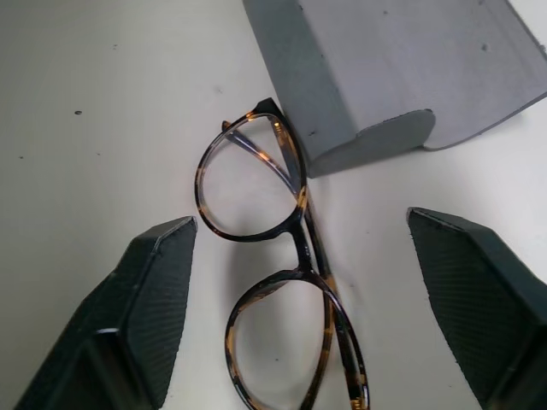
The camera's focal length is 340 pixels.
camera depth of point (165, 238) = 77 mm
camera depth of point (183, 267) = 89 mm
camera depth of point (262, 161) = 151 mm
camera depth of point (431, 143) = 153 mm
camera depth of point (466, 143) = 157 mm
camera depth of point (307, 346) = 123 mm
